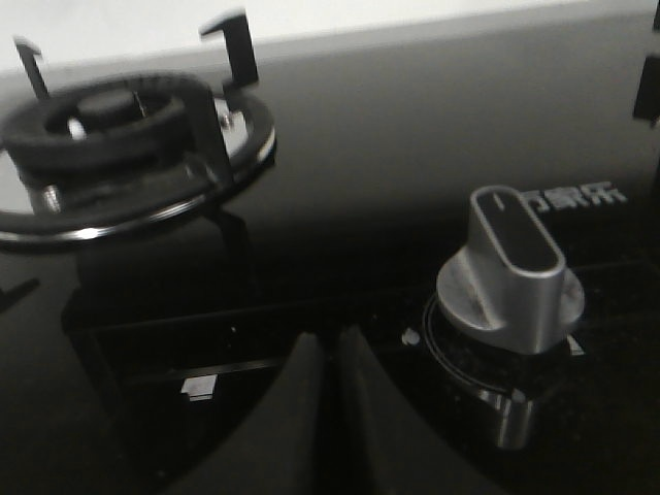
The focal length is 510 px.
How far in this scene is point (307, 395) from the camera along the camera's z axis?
84 millimetres

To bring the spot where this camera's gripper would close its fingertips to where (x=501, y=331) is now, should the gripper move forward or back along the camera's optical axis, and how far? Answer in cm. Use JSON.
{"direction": "forward", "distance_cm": 3.8}

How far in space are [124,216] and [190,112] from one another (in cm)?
6.1

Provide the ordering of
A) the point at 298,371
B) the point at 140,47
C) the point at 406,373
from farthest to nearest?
the point at 140,47 > the point at 406,373 > the point at 298,371

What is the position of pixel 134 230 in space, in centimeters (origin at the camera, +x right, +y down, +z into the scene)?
(-9.7, 0.2, 25.4)

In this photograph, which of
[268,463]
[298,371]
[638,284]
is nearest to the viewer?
[268,463]

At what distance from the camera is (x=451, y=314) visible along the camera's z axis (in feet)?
0.538

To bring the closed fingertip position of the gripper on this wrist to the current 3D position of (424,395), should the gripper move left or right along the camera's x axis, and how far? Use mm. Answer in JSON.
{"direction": "right", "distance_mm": 29}

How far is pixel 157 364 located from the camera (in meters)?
0.181

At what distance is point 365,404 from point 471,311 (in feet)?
0.288

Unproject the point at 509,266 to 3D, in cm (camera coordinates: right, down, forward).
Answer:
(5.2, 1.1, 14.7)

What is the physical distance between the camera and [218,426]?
0.156m

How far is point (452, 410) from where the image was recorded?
0.150 m

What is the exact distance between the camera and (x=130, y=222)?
0.253m

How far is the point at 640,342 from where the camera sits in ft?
0.540

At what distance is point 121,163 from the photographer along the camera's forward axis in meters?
0.277

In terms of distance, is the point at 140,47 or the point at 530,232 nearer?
the point at 530,232

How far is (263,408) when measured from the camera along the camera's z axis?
0.080m

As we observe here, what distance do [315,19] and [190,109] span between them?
35.5cm

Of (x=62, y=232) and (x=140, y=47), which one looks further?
(x=140, y=47)

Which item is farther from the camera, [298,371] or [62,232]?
[62,232]

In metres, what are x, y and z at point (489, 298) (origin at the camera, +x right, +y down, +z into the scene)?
(0.049, 0.022, 0.159)

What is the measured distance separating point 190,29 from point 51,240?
341 millimetres

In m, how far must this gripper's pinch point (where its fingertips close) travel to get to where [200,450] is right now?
0.060

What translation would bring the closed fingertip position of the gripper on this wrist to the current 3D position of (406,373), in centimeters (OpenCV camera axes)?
(2.5, 1.4, 4.7)

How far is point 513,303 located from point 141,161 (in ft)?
0.696

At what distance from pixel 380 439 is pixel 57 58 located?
57.5 centimetres
